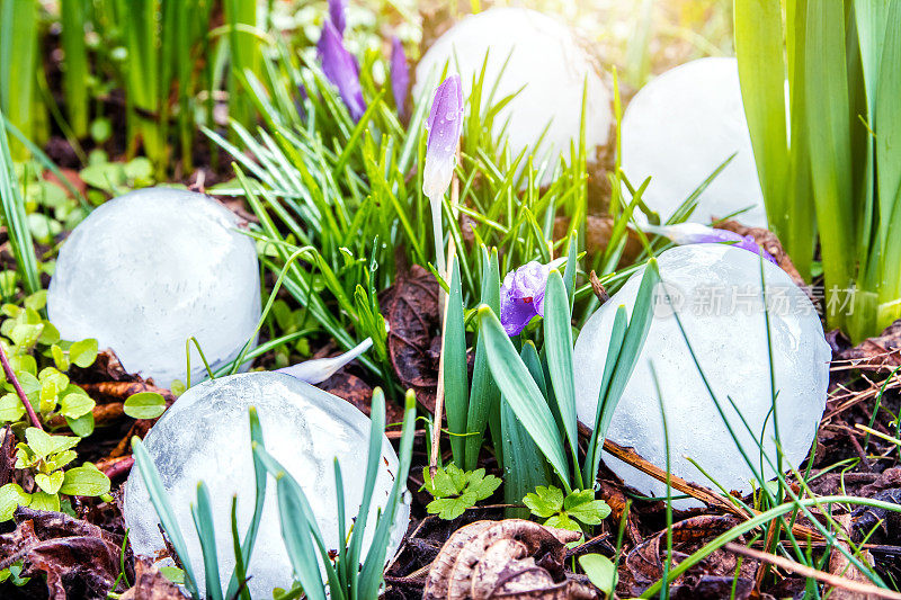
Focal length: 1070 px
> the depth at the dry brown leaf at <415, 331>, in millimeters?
~407 mm
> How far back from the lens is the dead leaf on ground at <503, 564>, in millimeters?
~311 mm
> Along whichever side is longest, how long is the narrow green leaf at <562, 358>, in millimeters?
~66 mm
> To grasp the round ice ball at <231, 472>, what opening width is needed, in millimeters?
~81 mm
